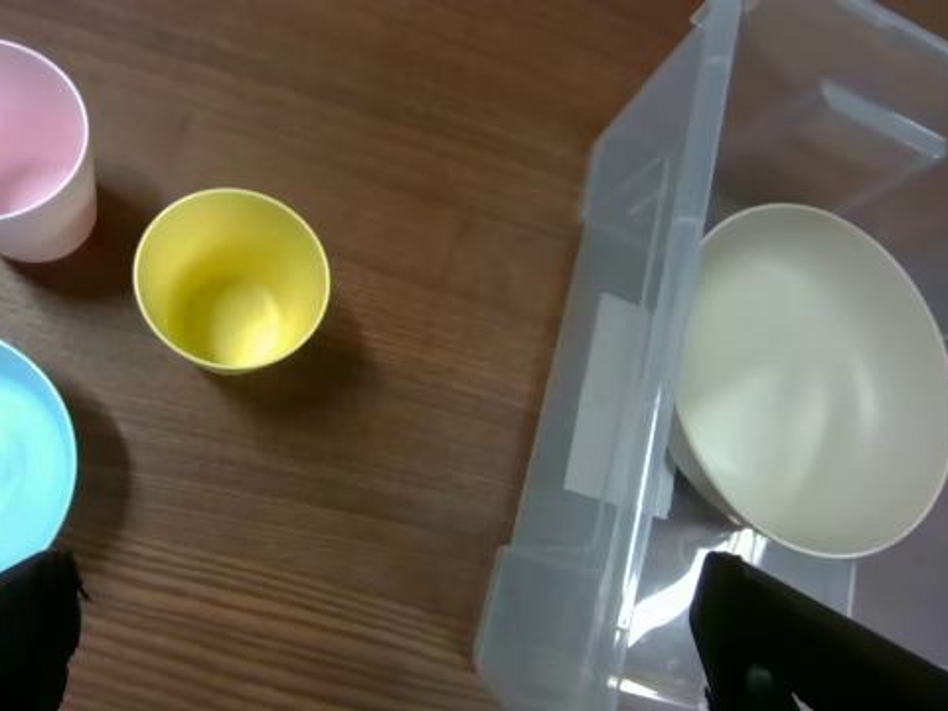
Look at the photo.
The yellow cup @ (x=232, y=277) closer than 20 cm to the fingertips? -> No
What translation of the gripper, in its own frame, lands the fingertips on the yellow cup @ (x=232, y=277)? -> Left by 8.2 cm, down by 3.7 cm, forward by 24.5 cm
